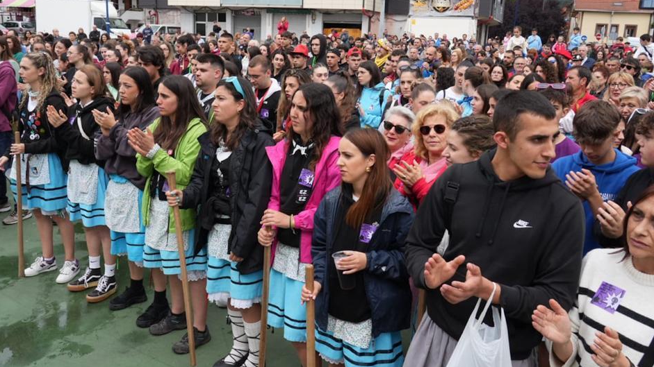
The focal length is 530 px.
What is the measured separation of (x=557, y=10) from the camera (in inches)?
2029

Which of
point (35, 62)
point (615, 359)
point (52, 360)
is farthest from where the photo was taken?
point (35, 62)

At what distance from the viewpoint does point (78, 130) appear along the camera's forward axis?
454 cm

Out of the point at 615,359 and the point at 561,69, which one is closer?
the point at 615,359

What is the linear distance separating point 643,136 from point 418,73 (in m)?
3.55

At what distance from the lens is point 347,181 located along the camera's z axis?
278 cm

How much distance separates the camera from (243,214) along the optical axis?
11.0ft

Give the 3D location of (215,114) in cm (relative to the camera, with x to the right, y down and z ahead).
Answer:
(-75, -47, 354)

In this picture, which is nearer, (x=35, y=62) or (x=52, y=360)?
(x=52, y=360)

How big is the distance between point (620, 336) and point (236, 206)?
7.30 feet

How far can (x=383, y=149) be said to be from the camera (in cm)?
280

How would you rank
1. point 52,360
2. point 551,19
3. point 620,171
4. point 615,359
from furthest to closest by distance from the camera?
point 551,19 → point 52,360 → point 620,171 → point 615,359

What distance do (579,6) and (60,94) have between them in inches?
2411

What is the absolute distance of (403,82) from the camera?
19.4 ft

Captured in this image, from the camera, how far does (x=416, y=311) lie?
3517mm

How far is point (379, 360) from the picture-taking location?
114 inches

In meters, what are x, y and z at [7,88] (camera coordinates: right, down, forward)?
(-3.88, -1.15, 6.33)

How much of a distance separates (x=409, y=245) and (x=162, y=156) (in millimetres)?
2010

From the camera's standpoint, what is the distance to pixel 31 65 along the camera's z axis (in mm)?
4736

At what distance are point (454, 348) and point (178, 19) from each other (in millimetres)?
37854

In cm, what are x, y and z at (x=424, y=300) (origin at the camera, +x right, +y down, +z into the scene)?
(54, 64, 298)

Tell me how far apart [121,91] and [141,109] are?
204 millimetres

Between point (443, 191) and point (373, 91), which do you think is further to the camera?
point (373, 91)
